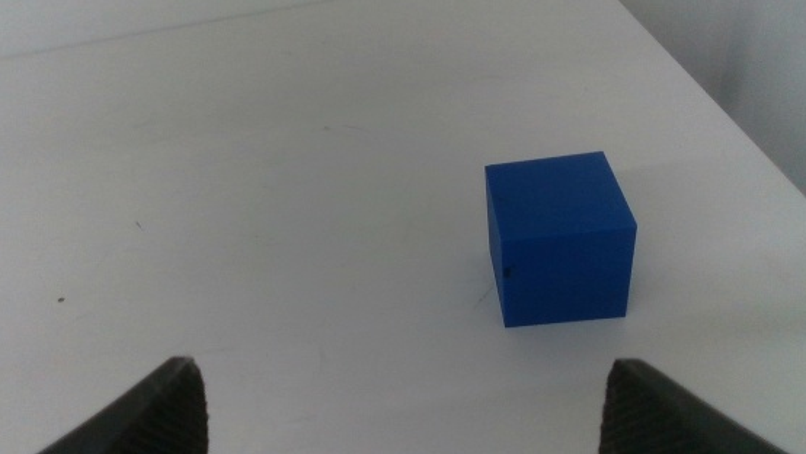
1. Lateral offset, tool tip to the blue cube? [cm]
6.3 cm right
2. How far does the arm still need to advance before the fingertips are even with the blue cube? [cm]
13.0 cm
